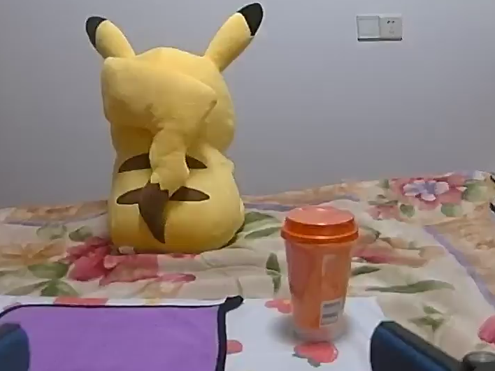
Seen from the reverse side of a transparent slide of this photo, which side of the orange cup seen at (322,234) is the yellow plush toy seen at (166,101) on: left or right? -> Right
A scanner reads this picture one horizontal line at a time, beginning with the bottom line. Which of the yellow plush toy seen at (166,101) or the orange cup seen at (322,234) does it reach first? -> The orange cup
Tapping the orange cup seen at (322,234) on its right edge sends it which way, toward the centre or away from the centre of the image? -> Toward the centre
